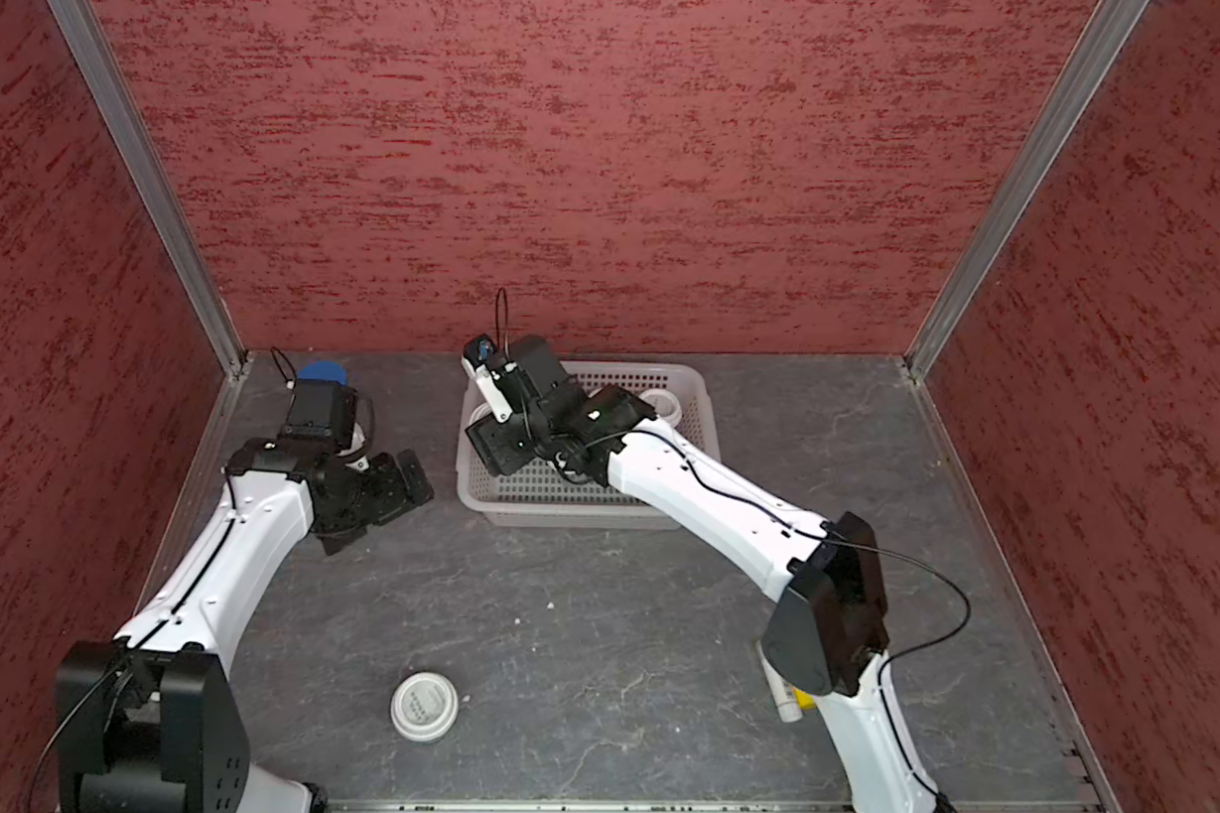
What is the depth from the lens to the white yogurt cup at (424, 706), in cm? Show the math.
Edge pixels: (410, 672), (437, 739)
True span: about 7.6 cm
Span in pixels = sqrt((437 - 410)^2 + (739 - 672)^2) = 72 px
Focal length: about 720 px
Depth = focal length * true span / span in pixels = 720 * 7.6 / 72 = 76.0 cm
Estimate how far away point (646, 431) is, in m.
0.62
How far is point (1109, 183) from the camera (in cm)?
86.5
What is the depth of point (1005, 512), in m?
1.06
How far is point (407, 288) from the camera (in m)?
1.16
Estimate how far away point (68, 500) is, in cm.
84.6
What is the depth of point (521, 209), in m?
1.04
